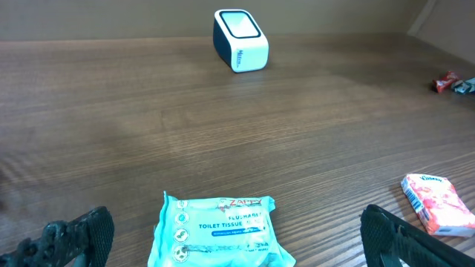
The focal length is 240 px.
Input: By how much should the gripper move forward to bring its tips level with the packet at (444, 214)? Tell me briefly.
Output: 134 millimetres forward.
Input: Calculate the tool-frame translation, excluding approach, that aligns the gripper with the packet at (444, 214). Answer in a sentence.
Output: You'd move 236 millimetres right and 131 millimetres down.
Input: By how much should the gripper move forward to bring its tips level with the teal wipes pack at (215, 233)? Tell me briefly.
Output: 86 millimetres forward.
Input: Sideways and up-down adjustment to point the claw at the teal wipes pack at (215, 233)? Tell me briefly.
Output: Roughly 20 millimetres left and 105 millimetres down.
